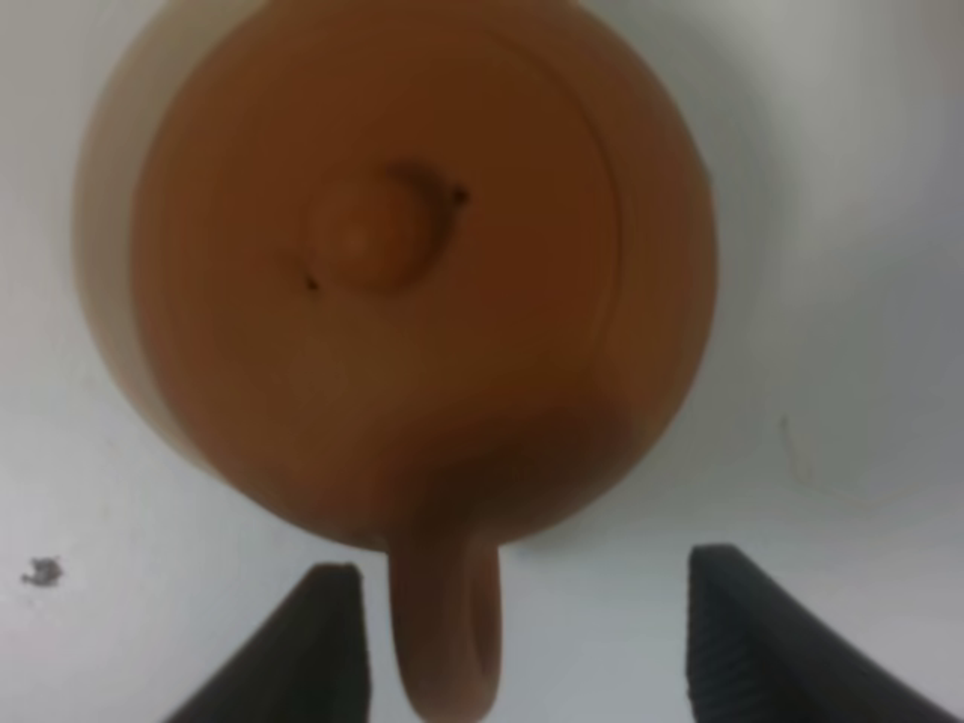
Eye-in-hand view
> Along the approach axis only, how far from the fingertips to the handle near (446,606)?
Approximately 0.9 cm.
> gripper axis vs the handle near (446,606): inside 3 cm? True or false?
True.
